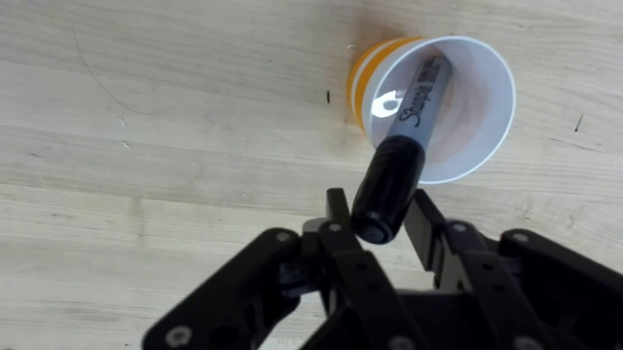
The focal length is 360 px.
is the surface at (431, 16) nearer to camera compared to the marker near (405, 146)
no
Give me the depth of the surface at (186, 223).
approx. 0.27m
what depth is the surface at (326, 148) at
approx. 0.26m
Range to the surface at (196, 36)?
approx. 0.22m
How far is the surface at (18, 24) from me, looking through this camera?
approx. 0.21m
Please tell me the depth of the surface at (170, 231) as seen from the camera.
approx. 0.27m
